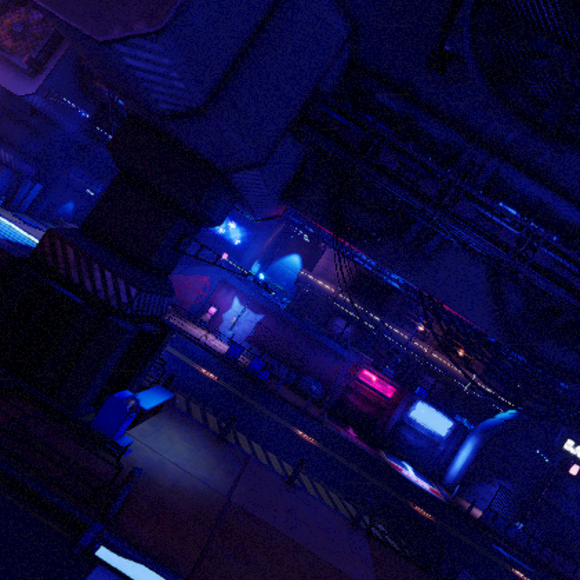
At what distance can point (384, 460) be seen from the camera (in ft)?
97.7

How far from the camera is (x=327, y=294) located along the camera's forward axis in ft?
134

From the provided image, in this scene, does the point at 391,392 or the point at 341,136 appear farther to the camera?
the point at 391,392

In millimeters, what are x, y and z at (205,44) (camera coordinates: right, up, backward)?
(-1654, 4927, -9179)

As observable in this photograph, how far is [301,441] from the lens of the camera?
2251 cm

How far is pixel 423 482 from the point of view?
99.5 feet

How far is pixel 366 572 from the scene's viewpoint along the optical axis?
41.6ft

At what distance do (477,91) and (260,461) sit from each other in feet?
44.4

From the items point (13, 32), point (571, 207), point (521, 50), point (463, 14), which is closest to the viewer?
point (463, 14)

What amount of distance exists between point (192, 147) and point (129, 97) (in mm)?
1731

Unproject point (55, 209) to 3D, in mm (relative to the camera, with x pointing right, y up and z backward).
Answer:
(-19505, 6789, -39649)

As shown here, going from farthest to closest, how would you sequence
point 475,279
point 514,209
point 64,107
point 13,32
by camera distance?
point 64,107 → point 13,32 → point 475,279 → point 514,209

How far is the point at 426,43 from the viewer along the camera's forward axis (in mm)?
10836

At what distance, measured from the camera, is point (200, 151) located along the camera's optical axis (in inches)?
451

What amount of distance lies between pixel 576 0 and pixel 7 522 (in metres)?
12.5

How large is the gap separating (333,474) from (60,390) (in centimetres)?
1328

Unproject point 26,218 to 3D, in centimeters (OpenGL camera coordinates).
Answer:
(-1925, 524, -3498)

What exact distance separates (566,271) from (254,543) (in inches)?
423

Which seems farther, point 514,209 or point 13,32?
point 13,32

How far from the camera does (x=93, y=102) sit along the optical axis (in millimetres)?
35556

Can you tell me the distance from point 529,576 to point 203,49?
29.3 meters

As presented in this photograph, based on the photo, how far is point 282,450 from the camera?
19.3m

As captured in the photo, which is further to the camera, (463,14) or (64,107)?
(64,107)
